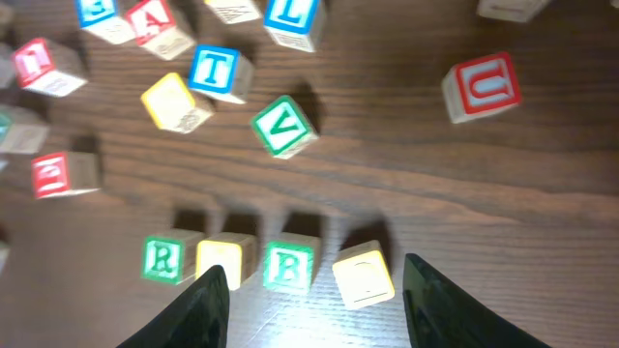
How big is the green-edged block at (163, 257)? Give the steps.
Actual span ≈ 3.0 cm
Edge pixels: (161, 281), (166, 238)
Span in pixels = √((166 - 161)² + (281 - 238)²) = 43 px
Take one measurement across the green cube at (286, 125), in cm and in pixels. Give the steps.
Actual span ≈ 3.1 cm
Edge pixels: (263, 142), (303, 114)
Span in pixels = √((303 - 263)² + (142 - 114)²) = 49 px
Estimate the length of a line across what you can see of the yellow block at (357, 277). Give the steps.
Actual span ≈ 3.1 cm
Edge pixels: (337, 284), (386, 268)
Span in pixels = √((386 - 337)² + (284 - 268)²) = 52 px
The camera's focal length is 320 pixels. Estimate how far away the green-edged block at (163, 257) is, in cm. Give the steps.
Distance = focal length × actual span / span in pixels = 320 × 3.0 / 43 = 22.3 cm
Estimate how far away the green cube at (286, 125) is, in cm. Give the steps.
Distance = focal length × actual span / span in pixels = 320 × 3.1 / 49 = 20.2 cm
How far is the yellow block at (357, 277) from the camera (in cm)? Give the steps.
Distance = focal length × actual span / span in pixels = 320 × 3.1 / 52 = 19.1 cm
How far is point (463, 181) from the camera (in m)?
0.205
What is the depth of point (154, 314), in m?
0.250
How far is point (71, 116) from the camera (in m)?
0.267
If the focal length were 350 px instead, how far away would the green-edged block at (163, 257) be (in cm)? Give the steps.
Distance = focal length × actual span / span in pixels = 350 × 3.0 / 43 = 24.4 cm
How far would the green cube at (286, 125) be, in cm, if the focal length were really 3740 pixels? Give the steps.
Distance = focal length × actual span / span in pixels = 3740 × 3.1 / 49 = 236.6 cm
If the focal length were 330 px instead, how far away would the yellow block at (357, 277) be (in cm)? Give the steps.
Distance = focal length × actual span / span in pixels = 330 × 3.1 / 52 = 19.7 cm
